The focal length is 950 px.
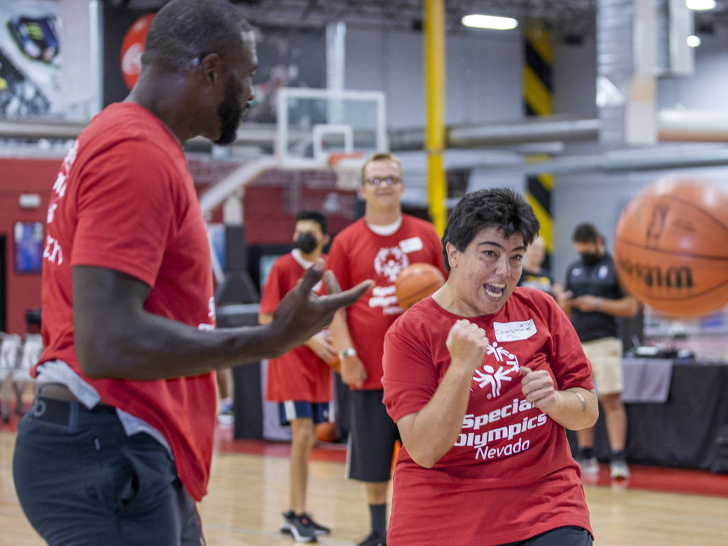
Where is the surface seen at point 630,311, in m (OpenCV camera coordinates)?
(1.79, 0.26, 6.32)

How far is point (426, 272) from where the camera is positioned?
161 inches

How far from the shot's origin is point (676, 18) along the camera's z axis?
543cm

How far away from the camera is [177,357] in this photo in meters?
1.37

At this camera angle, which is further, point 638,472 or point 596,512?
point 638,472

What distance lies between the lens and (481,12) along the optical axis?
2033 cm

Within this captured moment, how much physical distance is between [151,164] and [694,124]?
7.34 meters

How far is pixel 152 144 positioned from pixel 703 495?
524 centimetres

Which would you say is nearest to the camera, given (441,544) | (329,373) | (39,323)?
(441,544)

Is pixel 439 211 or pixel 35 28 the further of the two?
pixel 35 28

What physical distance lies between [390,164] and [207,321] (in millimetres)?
2862

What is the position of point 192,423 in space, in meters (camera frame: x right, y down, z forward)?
(-0.29, 0.25, 1.58)

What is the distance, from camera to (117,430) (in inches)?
58.6

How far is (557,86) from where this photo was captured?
22874mm

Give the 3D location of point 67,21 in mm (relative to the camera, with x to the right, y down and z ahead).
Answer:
(-3056, -2595, 9825)

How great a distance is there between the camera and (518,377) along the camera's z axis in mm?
2222

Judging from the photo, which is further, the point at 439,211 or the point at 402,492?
the point at 439,211

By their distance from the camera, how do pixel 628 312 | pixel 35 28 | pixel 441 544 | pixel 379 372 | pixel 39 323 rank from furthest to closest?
pixel 35 28
pixel 39 323
pixel 628 312
pixel 379 372
pixel 441 544

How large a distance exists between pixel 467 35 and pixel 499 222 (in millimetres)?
20316

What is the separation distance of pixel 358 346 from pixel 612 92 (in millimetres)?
2611

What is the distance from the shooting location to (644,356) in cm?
703

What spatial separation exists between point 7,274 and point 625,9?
44.8 feet

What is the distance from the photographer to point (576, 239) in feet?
21.5
